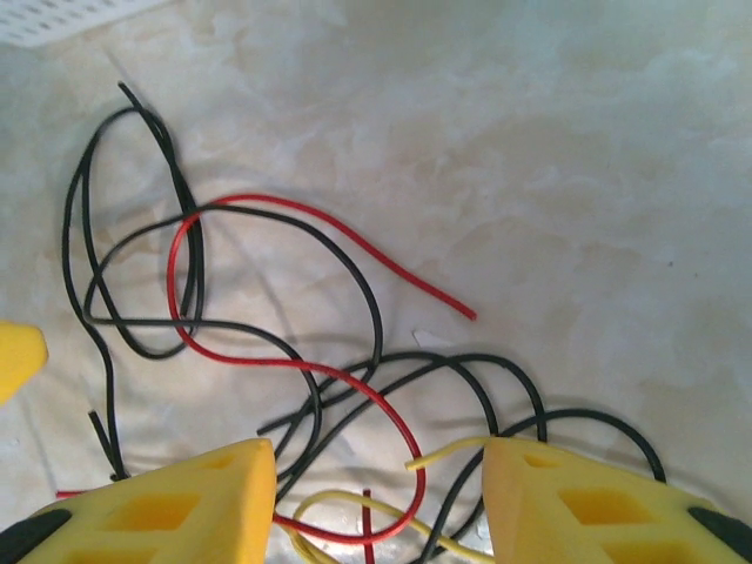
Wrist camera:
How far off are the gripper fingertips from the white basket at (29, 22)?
10.7 inches

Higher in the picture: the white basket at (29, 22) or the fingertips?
the white basket at (29, 22)

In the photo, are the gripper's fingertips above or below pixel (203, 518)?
above

